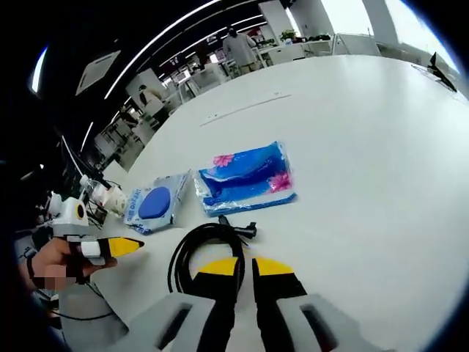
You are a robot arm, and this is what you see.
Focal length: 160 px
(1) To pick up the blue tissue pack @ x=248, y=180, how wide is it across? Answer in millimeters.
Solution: ~135 millimeters.
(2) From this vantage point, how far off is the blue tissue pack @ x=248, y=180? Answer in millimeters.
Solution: ~207 millimeters.
